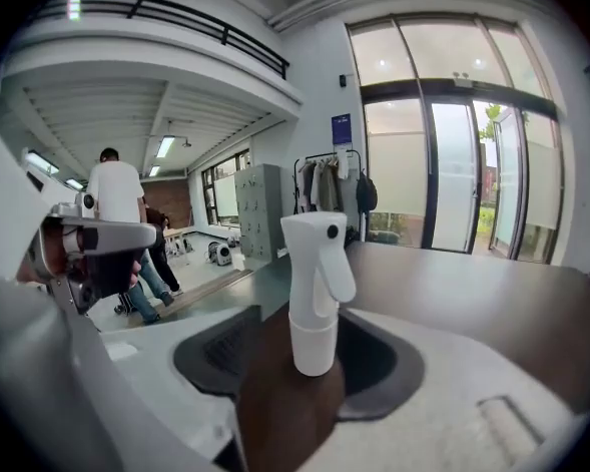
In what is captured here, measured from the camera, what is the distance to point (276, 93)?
65.77 inches

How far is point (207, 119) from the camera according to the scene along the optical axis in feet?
7.025

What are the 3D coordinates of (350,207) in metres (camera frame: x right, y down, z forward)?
(0.797, -0.407, 2.098)

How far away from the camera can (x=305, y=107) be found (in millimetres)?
2028

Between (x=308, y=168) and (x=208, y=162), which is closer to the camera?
(x=308, y=168)

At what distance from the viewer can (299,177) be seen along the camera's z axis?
2.076 m

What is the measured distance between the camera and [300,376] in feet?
0.493

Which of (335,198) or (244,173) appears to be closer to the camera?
(335,198)

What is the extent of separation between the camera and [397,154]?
5.833ft

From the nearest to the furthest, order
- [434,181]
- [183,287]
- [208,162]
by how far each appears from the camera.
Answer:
[434,181] → [183,287] → [208,162]

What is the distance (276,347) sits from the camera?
0.196 metres

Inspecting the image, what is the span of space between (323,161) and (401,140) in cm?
121.3

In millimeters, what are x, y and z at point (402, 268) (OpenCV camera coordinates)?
(307, 93, 375)

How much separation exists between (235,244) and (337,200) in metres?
3.082

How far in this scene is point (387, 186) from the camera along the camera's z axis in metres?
1.997

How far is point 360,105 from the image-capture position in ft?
5.415

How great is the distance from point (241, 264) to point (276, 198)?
1446mm

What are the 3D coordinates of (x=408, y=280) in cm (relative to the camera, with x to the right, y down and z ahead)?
(28.2, 11.1, 31.8)

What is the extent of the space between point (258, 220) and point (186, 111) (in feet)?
7.353

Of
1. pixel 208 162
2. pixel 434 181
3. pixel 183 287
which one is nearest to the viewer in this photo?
pixel 434 181

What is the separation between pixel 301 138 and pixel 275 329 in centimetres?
265.9

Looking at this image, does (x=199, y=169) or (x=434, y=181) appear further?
(x=199, y=169)

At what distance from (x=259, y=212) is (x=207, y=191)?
3.660 meters
